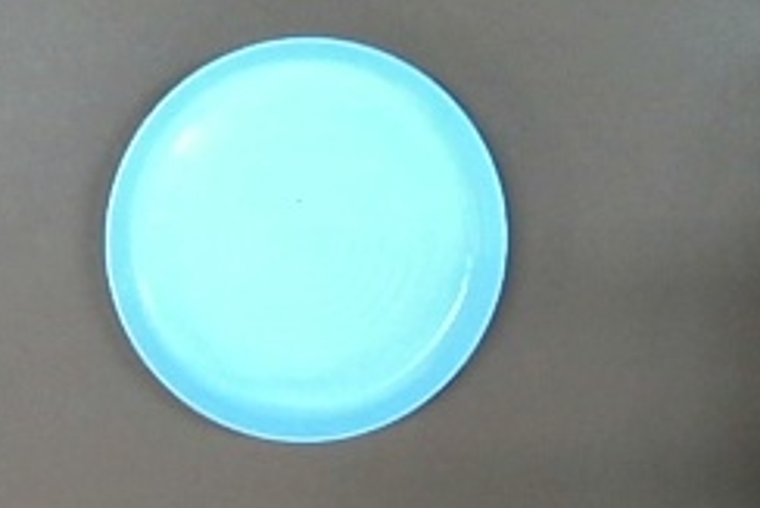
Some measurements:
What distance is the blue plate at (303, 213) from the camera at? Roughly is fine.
57 centimetres.
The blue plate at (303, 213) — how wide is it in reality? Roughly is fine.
Close to 19 centimetres.
